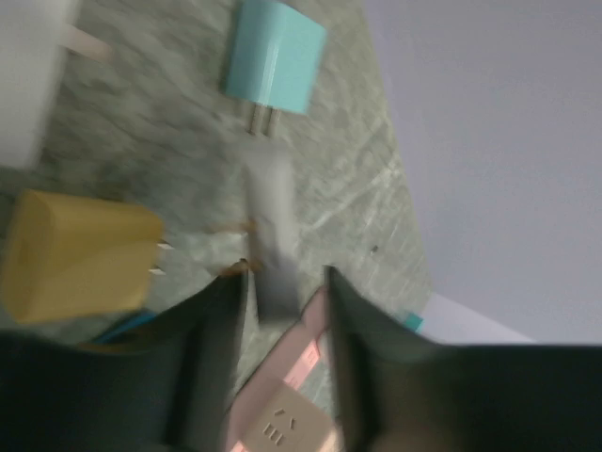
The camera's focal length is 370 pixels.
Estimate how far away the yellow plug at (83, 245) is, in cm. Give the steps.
Physical size ≈ 4.3 cm
Edge pixels: (73, 318), (90, 198)
Size in the image = √((90 − 73)² + (318 − 198)²) = 121 px
Distance from the camera = focal length × physical size / size in the image = 370 × 4.3 / 121 = 13.1 cm
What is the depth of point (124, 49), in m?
0.13
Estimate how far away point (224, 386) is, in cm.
10.7
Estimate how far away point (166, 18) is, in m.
0.14
